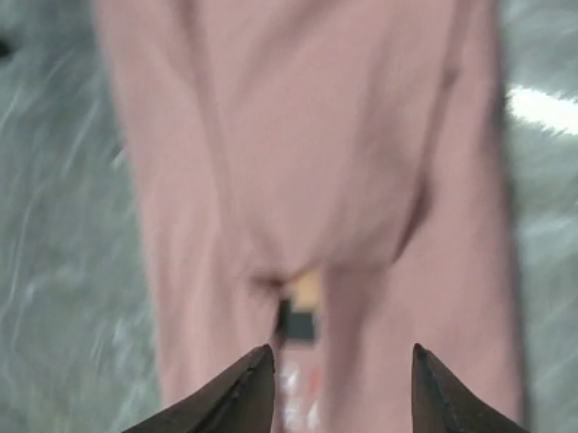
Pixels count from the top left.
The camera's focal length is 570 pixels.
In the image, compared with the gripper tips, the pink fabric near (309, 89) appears higher.
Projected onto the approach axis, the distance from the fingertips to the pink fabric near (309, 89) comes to 17.3 cm.
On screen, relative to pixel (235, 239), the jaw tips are lower.
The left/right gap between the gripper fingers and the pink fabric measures 2.1 cm to the left.
